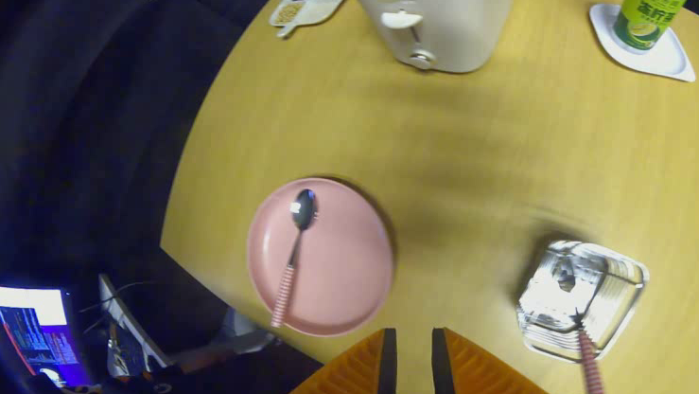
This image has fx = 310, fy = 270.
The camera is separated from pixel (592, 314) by 22 cm.
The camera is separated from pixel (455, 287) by 31 cm.
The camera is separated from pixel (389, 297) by 34 cm.
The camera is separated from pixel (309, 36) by 48 cm.
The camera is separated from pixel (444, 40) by 27 cm.
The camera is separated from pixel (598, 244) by 24 cm.
